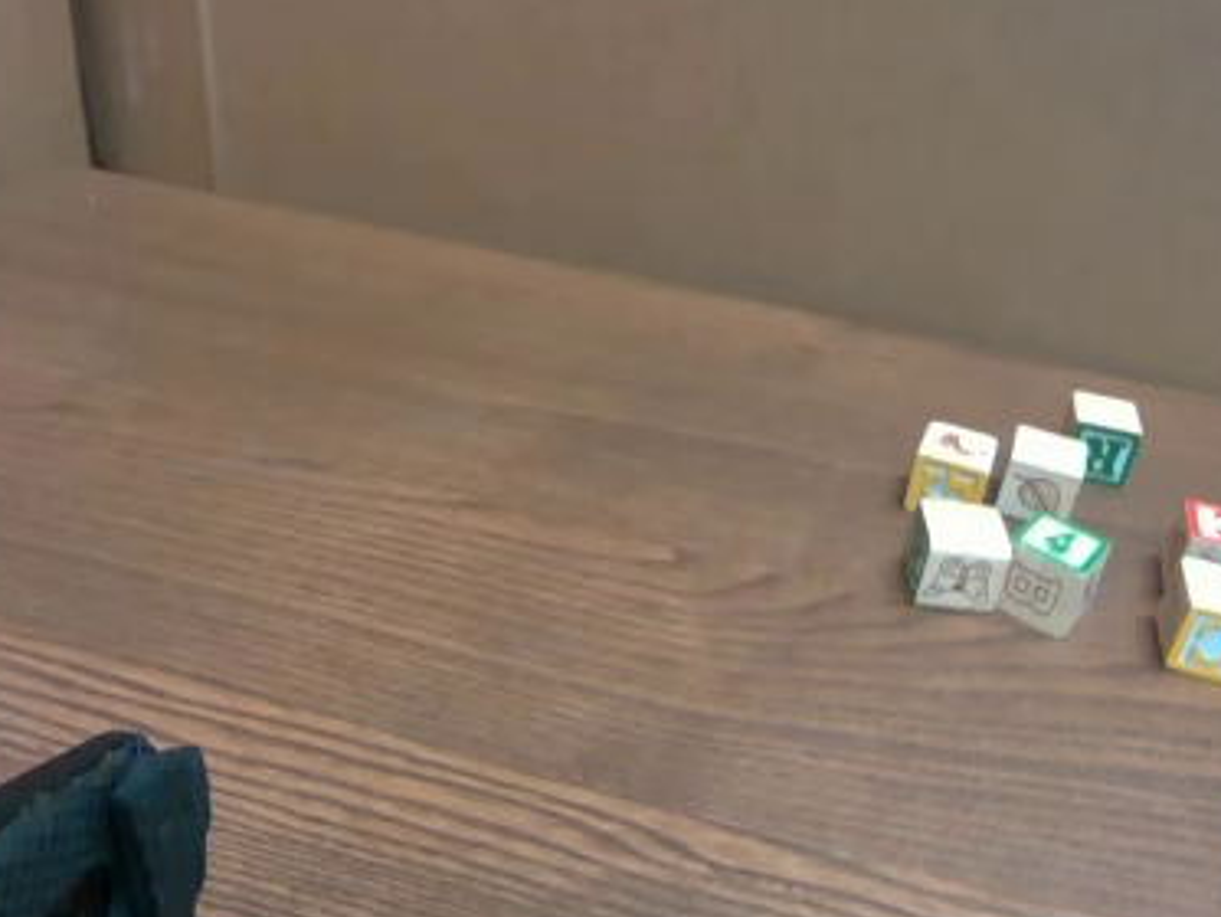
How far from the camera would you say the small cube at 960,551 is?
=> 38.6 cm.
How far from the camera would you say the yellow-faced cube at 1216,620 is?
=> 37.2 cm.
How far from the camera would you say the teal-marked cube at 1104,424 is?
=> 48.2 cm.
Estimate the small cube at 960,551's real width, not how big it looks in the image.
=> 3.6 cm.
